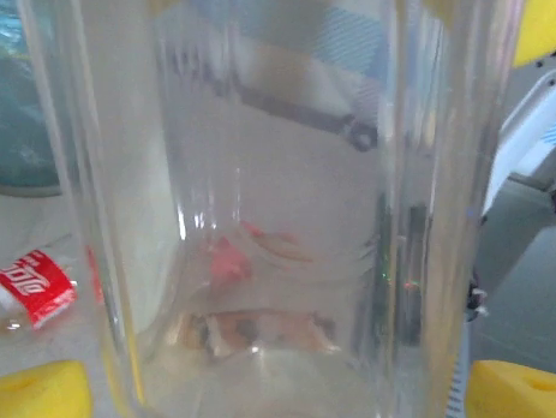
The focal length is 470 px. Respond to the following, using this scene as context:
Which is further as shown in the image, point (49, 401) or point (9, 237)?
point (9, 237)

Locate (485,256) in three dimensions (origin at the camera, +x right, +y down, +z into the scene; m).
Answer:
(0.293, 0.067, 0.666)

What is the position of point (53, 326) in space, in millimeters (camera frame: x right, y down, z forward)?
(-218, 114, 454)

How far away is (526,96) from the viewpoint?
0.394 m

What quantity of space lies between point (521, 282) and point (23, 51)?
64.9cm

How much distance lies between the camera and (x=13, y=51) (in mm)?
383

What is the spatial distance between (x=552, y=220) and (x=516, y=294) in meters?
0.204

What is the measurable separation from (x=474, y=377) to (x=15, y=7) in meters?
0.417

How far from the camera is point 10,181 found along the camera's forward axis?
53.8cm

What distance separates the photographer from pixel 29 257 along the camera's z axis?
0.435 meters

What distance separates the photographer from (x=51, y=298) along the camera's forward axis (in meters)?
0.421

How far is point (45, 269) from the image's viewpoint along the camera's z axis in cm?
42.7

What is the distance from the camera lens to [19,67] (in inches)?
17.20

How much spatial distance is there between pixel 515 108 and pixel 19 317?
47.4 centimetres

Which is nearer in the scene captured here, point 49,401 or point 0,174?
point 49,401

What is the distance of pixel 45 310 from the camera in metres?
0.419

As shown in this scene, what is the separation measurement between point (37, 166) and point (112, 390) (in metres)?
0.274

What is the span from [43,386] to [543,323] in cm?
66.2

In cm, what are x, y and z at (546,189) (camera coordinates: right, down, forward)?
(45.8, -3.4, 80.1)

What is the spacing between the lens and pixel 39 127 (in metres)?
0.500
